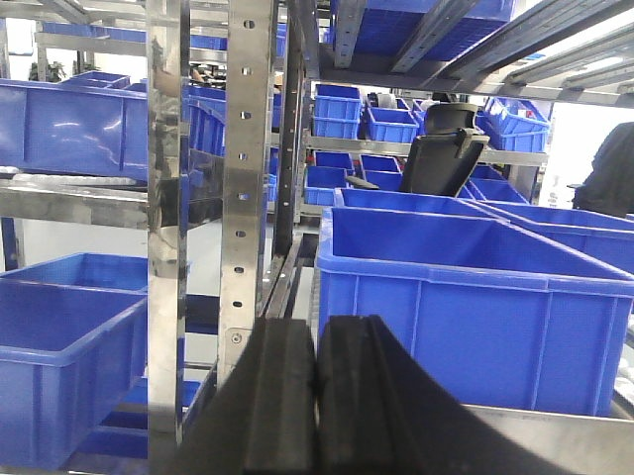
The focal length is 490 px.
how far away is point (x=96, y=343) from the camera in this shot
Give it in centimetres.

Somewhere near 71.9 centimetres.

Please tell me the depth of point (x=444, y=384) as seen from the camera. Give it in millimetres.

Estimated at 535 millimetres.

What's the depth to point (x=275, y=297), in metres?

Depth: 0.920 metres.

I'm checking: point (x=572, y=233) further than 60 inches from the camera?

no

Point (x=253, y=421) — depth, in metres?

The camera is 0.077 metres from point (x=253, y=421).

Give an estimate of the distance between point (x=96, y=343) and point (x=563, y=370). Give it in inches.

~24.1 inches

